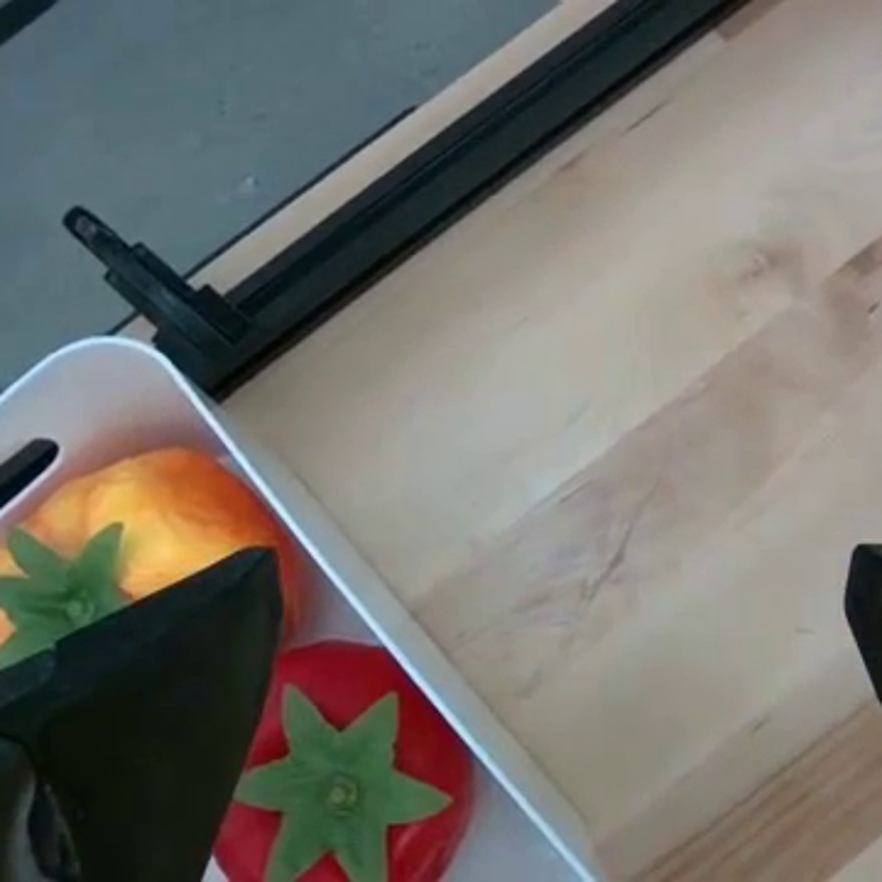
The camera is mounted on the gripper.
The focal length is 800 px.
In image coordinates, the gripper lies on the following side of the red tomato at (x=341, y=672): right.
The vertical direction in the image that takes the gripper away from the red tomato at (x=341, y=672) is up.
